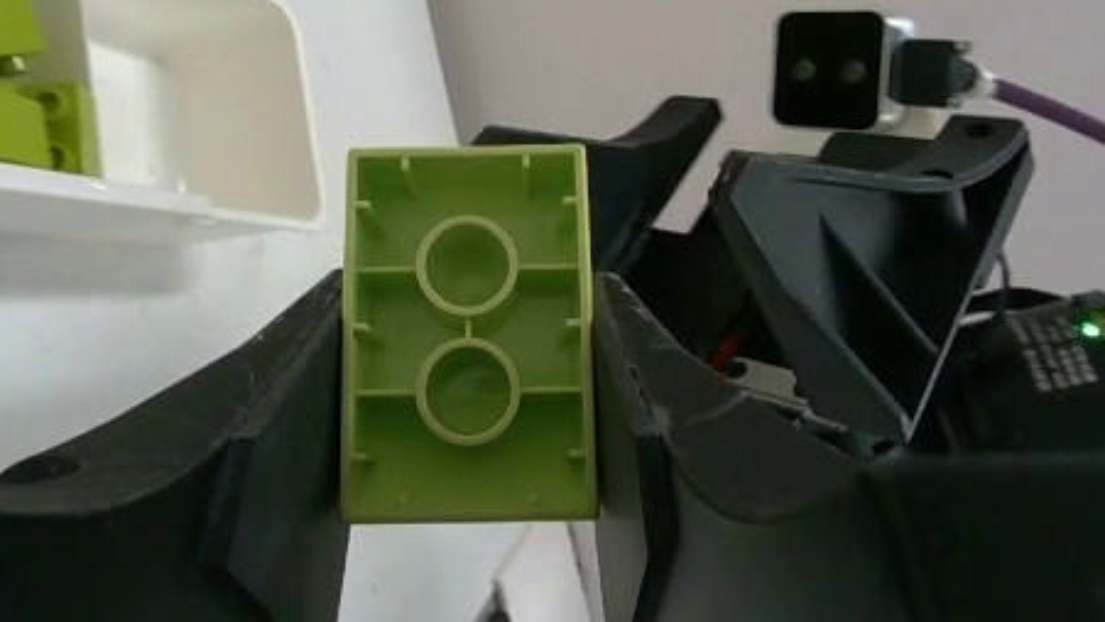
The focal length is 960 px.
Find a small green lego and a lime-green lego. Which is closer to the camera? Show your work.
Small green lego: at (67, 104), depth ≈ 27.3 cm
Lime-green lego: at (469, 255), depth ≈ 13.5 cm
Depths: 13.5 < 27.3
Closer to the camera: lime-green lego
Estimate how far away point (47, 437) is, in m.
0.299
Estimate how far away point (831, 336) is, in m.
0.207
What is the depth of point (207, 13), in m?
0.379
